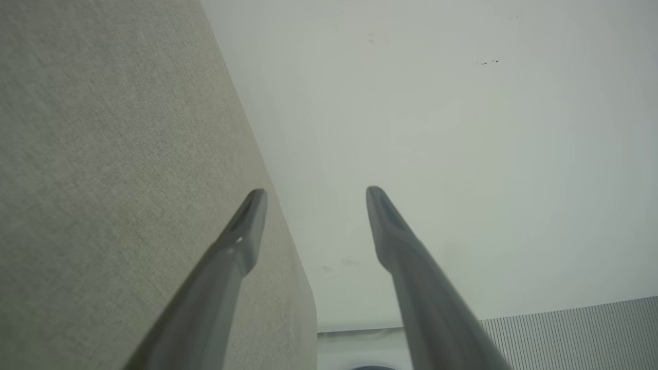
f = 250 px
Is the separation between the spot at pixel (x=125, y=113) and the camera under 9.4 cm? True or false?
False.
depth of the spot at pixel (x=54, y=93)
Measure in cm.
12.9 cm.
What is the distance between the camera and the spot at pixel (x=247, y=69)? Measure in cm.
55.6 cm.
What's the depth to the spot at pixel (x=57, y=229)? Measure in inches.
4.9 in.
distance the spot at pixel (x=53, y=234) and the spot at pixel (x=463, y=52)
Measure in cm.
68.6 cm.
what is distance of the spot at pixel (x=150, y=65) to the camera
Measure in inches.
8.1 in.
